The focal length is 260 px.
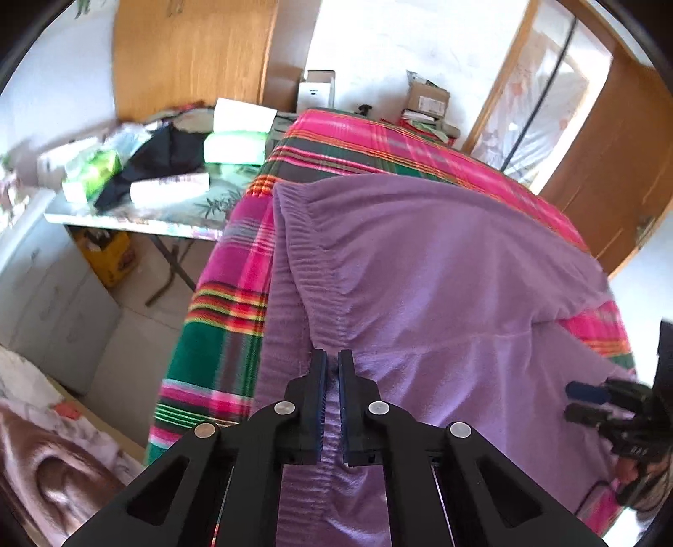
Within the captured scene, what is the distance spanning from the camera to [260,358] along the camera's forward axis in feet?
0.464

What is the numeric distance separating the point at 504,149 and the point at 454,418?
6.346 feet

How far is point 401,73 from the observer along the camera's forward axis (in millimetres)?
942

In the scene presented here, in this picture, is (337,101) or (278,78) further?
(337,101)

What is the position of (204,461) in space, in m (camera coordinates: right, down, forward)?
(-0.035, 0.045, 0.051)

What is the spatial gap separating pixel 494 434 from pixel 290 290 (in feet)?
0.545

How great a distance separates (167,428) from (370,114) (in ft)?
4.909

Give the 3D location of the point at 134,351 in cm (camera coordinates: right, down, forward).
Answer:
(-71.9, 22.3, 70.5)

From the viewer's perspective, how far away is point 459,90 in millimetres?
934

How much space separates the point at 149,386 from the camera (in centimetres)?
66.4

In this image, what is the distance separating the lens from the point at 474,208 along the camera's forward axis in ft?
0.921

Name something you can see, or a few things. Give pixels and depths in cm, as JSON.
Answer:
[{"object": "purple fleece garment", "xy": [442, 269], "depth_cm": 19.5}, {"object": "plaid blanket", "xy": [227, 303], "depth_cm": 15.3}]

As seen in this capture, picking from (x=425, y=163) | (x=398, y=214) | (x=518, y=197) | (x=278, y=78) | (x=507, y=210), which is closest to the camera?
(x=398, y=214)

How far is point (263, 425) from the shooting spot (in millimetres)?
69

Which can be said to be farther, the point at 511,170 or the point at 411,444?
the point at 511,170

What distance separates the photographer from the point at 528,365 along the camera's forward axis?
166 millimetres

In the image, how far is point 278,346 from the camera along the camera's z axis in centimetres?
13.6

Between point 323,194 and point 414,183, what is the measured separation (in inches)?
4.47
